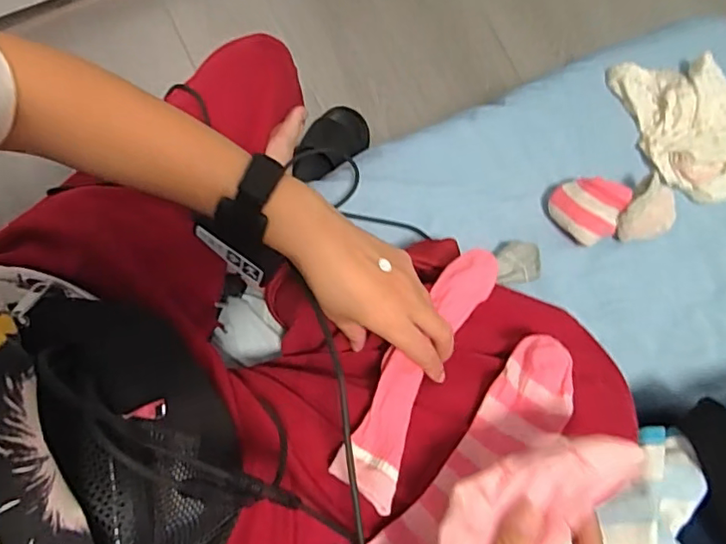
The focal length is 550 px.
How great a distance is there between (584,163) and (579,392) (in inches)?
12.46

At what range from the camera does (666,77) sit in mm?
644

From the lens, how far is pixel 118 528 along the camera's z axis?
288 mm

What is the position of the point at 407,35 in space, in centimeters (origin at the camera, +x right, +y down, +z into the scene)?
(9.4, -50.0, 116.7)

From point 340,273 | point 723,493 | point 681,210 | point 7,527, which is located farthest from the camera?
point 681,210

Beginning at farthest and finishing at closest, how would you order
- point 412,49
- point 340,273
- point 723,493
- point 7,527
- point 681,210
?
point 412,49 > point 681,210 > point 723,493 > point 340,273 > point 7,527

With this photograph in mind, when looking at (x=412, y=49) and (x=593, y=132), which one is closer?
(x=593, y=132)

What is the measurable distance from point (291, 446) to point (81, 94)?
29.4 centimetres

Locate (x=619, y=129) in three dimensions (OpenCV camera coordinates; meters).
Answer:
(0.296, -0.165, 0.639)

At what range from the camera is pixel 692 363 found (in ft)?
1.932

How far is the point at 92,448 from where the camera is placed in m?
0.294

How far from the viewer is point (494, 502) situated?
1.085ft

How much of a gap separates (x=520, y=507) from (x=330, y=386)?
0.632 ft

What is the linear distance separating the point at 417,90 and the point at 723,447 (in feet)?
2.888

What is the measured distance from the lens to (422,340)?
0.420 m

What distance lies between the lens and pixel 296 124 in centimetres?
65.1

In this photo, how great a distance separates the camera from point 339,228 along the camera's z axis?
1.285 feet

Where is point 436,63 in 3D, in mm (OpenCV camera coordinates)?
(153, -437, 1155)

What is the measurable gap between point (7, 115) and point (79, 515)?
9.18 inches

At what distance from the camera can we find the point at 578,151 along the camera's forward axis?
632 mm

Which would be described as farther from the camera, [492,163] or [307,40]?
[307,40]

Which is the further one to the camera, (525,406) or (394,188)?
(394,188)

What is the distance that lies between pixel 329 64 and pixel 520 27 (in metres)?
0.454
